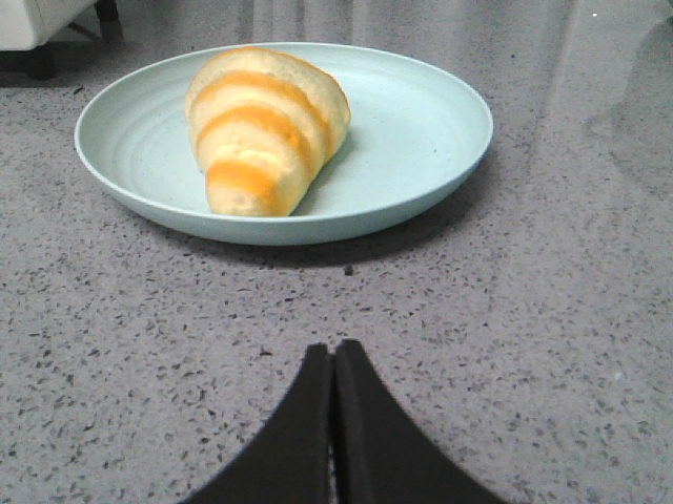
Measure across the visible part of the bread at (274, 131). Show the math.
Real span ≈ 7.5 cm
Endpoints: (188, 131), (346, 131)
Span in the image = 346 - 188 = 158 px
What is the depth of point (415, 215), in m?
0.211
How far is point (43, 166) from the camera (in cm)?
26.3
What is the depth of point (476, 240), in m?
0.219
